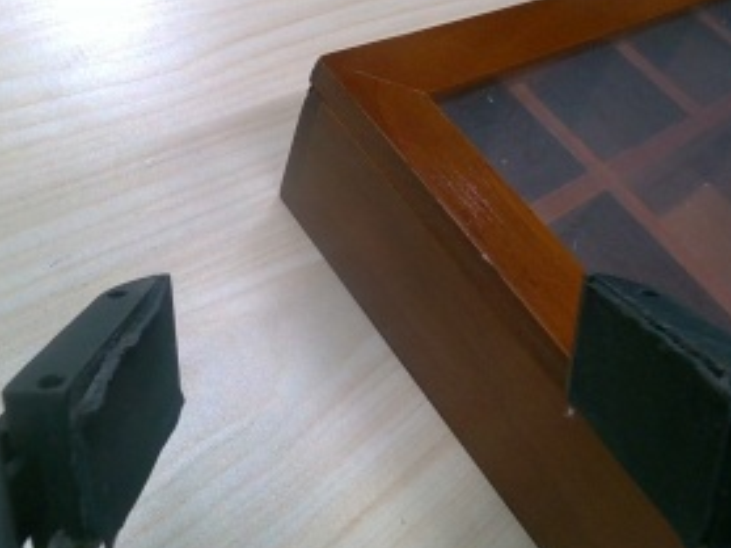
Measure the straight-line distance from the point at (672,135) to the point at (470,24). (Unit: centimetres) around 8.1 centimetres
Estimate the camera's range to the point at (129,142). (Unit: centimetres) around 19.7 centimetres
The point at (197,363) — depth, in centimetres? around 16.4 centimetres
